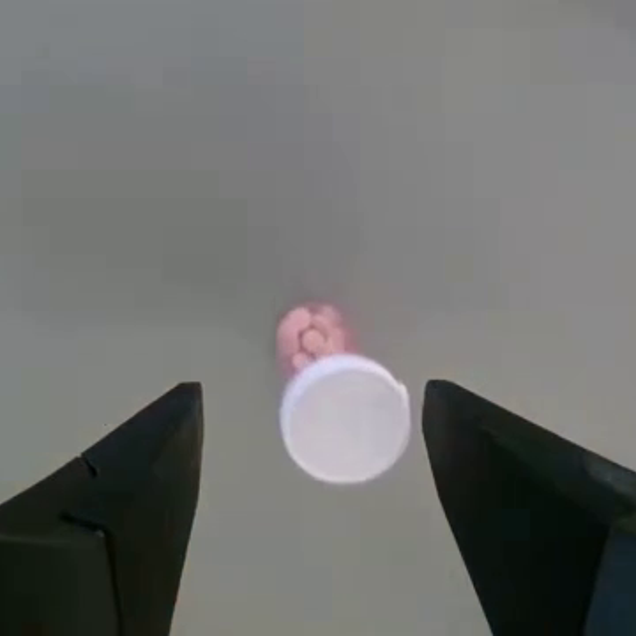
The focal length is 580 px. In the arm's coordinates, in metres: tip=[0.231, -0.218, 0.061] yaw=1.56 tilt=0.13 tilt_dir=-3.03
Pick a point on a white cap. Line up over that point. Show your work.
White cap: pixel (343, 407)
Spot straight below the gripper: (322, 414)
Error right in the picture ~ 0.003 m
Error up in the picture ~ 0.005 m
Picture right, in the arm's axes = (cos(yaw), sin(yaw)) = (cos(1.56), sin(1.56)) = (0.011, 1.000)
Picture up, in the arm's axes = (-sin(yaw), cos(yaw)) = (-1.000, 0.011)
Move = error right * picture right + error up * picture up = 0.003 * (0.011, 1.000) + 0.005 * (-1.000, 0.011) = (-0.005, 0.003) m
Target = tip + move = (0.231, -0.218) + (-0.005, 0.003) = (0.226, -0.215) m
Length of the move = sqrt((-0.005)**2 + 0.003**2) = 0.006 m
Already lined up (within 0.02 m)? 0.006 < 0.02, so yes
